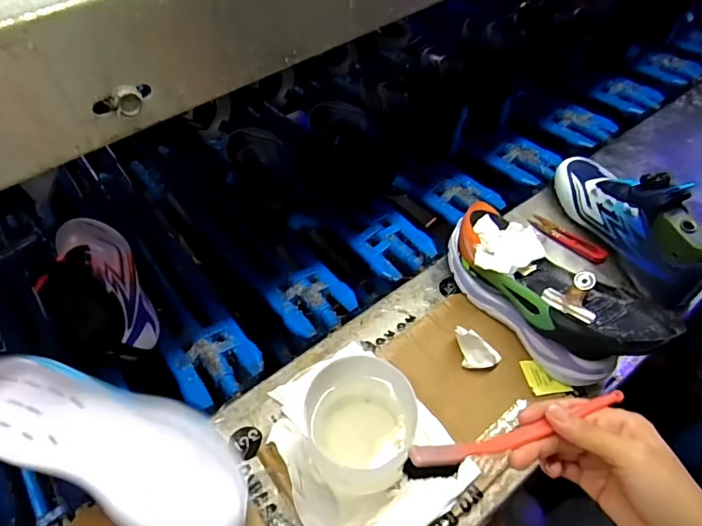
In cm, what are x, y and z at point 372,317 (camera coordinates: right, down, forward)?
(2.5, 6.4, 56.4)

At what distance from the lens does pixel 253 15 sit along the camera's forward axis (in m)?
0.296

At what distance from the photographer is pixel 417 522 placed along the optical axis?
413 mm

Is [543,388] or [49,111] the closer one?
[49,111]

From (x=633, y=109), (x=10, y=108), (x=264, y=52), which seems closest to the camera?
(x=10, y=108)

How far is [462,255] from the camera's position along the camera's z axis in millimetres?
556

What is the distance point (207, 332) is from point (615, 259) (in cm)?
50.7

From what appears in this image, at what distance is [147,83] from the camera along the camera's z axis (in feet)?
0.926

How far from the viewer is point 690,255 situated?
20.09 inches

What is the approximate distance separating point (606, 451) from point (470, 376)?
198mm

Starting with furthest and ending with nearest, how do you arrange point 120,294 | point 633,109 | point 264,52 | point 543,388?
point 633,109 > point 120,294 > point 543,388 > point 264,52

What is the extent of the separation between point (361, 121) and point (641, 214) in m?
0.410

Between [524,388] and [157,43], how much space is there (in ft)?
1.447

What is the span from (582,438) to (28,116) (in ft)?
1.258

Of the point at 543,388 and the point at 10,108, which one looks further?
the point at 543,388

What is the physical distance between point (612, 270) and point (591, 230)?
0.056 m

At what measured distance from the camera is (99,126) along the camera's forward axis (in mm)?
280

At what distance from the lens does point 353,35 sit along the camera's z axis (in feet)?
1.162

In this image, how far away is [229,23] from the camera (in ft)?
0.953

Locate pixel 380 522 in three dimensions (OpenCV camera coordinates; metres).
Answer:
(0.025, 0.222, 0.413)

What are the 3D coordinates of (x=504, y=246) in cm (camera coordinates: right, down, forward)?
(17.1, -1.8, 54.0)

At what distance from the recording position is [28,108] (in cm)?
25.2

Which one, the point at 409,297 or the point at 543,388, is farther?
the point at 409,297
